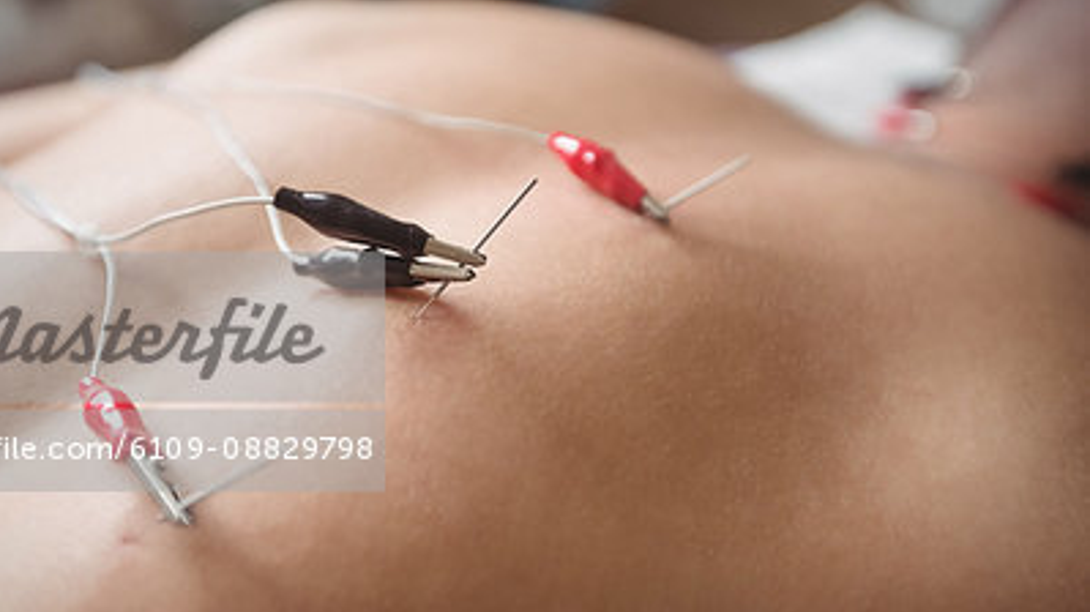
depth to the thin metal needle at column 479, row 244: 0.24 meters
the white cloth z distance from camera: 0.52 meters
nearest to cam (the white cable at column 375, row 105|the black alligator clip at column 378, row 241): the black alligator clip
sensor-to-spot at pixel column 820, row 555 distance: 0.22 meters
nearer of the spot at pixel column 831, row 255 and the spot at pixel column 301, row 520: the spot at pixel column 301, row 520
